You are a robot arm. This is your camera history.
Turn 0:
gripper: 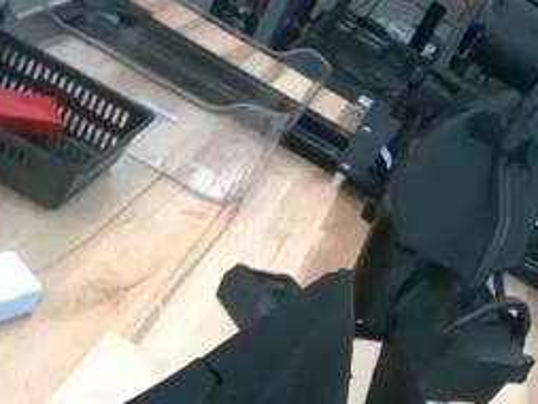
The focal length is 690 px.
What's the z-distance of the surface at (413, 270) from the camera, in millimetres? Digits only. 331
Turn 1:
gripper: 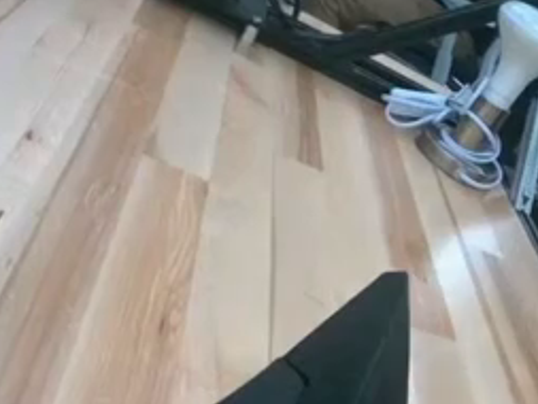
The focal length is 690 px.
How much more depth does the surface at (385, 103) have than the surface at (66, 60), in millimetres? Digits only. 229
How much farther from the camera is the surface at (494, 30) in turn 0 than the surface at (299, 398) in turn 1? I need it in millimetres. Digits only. 260
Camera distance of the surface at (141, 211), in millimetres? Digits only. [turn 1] 408
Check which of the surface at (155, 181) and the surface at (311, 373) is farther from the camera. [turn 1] surface at (155, 181)
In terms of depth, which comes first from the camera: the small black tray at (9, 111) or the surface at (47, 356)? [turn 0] surface at (47, 356)
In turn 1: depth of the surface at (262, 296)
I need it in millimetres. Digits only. 396
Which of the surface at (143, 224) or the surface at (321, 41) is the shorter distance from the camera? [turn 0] surface at (143, 224)
